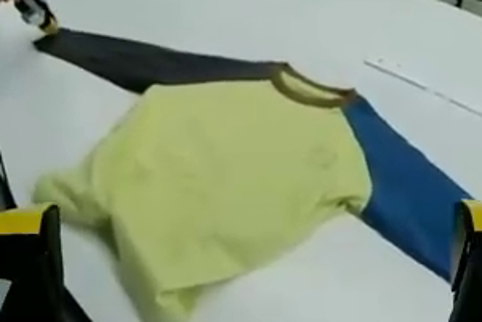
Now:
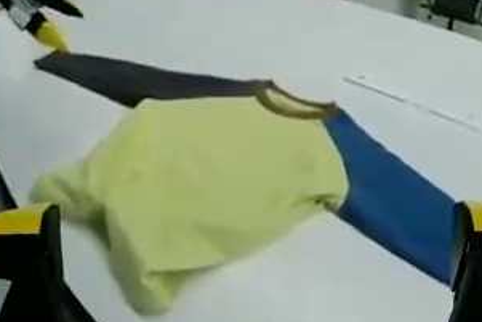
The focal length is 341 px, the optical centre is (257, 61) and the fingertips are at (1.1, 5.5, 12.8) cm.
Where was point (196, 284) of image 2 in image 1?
[212, 296]
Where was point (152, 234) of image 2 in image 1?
[163, 242]
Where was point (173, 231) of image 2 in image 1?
[185, 238]
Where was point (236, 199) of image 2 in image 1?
[252, 200]
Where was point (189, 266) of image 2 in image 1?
[205, 281]
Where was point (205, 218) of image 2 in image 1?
[219, 223]
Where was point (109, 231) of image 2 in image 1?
[117, 241]
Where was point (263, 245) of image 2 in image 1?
[281, 253]
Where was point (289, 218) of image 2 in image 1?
[309, 222]
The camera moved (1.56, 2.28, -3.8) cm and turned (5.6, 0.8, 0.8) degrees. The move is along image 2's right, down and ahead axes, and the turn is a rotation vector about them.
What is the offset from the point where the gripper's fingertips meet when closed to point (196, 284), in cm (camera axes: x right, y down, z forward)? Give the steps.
Same point in image 1: (212, 296)
Lens distortion: too large to triangulate
Depth by eye ~ 25.5 cm
Right of the camera ~ -5.5 cm
Down from the camera ~ 20.0 cm
From the fingertips = (right, down, depth) - fingertips = (-5.5, 20.0, 25.5) - (1.1, 5.5, 12.8) = (-6.6, 14.5, 12.7) cm
If I closed now, would that point be between the fingertips? no
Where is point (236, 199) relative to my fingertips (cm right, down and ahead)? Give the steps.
Same point in image 1: (252, 200)
Lens distortion: small
Without the rotation = (252, 200) rotated by (-5.6, -0.8, -0.8) degrees = (249, 241)
Disparity in y = 241 - 199 = 42 px
Pixels from centre = 241 - 61 = 180 px
Depth = (focal length * move down - pixels from centre * move ahead) / disparity = (341 * 2.28 - 180 * (-3.8)) / 42 = (777.48 - (-684)) / 42 = 1461.48 / 42 = 34.8 cm
Right of the camera ~ -2.3 cm
Down from the camera ~ 15.0 cm
From the fingertips = (right, down, depth) - fingertips = (-2.3, 15.0, 34.8) - (1.1, 5.5, 12.8) = (-3.4, 9.5, 22.0) cm
If I closed now, would that point be between the fingertips? no
